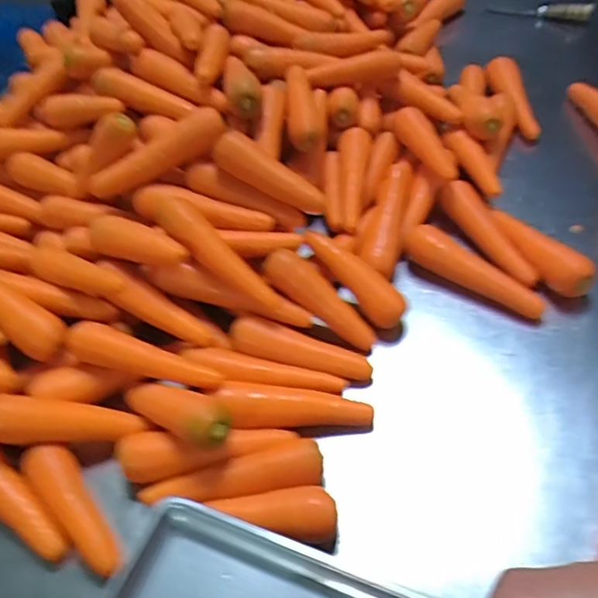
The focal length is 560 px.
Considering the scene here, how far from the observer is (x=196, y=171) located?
67.6cm

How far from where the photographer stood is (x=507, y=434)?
56.6 cm

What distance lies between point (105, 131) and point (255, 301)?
0.286 metres

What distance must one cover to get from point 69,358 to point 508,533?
1.535ft

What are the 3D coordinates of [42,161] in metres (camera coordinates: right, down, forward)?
(-0.346, -0.185, 0.761)

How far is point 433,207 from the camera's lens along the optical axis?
74.3 centimetres

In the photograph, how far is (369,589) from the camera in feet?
1.206

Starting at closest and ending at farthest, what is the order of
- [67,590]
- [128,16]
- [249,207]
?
[67,590], [249,207], [128,16]

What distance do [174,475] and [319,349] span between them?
0.638 feet

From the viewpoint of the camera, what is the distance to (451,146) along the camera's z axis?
2.539 ft

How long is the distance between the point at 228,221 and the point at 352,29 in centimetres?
45.2

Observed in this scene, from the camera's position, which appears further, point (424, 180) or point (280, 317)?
point (424, 180)

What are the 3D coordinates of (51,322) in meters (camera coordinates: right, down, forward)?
(-0.266, 0.025, 0.605)

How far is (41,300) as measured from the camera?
0.629 m

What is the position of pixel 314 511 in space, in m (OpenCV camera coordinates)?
(0.014, 0.182, 0.483)

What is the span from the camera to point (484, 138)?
79.5 centimetres

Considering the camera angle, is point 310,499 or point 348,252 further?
point 348,252

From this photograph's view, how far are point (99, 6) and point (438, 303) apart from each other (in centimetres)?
76.9

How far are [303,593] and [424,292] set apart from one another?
397mm

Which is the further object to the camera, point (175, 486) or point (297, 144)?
point (297, 144)

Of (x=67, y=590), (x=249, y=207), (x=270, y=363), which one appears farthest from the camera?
(x=249, y=207)

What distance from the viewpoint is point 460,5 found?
103.8cm

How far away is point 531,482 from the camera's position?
524 mm
